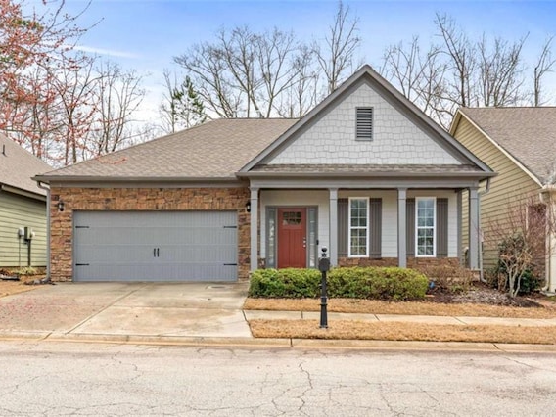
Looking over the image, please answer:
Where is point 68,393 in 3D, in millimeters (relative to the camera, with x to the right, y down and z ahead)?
(-2154, 1903, 5482)

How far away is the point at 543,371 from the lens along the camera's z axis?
685 cm

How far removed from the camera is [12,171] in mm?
20202

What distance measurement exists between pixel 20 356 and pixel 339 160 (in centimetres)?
1013

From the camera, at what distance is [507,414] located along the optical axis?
5077 millimetres

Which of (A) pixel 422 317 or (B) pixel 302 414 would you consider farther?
(A) pixel 422 317

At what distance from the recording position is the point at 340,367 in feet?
22.5

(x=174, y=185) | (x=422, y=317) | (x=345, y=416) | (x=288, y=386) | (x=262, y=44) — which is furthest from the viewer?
(x=262, y=44)

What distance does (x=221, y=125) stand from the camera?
812 inches

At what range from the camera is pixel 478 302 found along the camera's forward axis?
1248 centimetres

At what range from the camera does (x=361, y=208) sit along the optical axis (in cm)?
1616

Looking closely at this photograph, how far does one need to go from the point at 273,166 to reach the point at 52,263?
726cm

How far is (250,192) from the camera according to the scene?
15829 millimetres

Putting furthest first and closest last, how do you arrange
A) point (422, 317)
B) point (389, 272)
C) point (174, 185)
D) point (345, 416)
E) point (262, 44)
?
point (262, 44)
point (174, 185)
point (389, 272)
point (422, 317)
point (345, 416)

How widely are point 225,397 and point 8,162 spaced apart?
1871cm

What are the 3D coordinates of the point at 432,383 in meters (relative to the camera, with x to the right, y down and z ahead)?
(1.79, 2.02, 6.12)

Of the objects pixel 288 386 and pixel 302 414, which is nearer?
pixel 302 414

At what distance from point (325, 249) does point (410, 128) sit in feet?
23.7

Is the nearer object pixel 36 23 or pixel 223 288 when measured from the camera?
pixel 36 23

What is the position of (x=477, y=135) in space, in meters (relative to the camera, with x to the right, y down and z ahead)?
(7.64, -2.80, 20.22)

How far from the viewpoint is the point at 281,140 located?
15.0m

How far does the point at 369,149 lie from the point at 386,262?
3472mm

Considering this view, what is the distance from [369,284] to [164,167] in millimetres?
7425
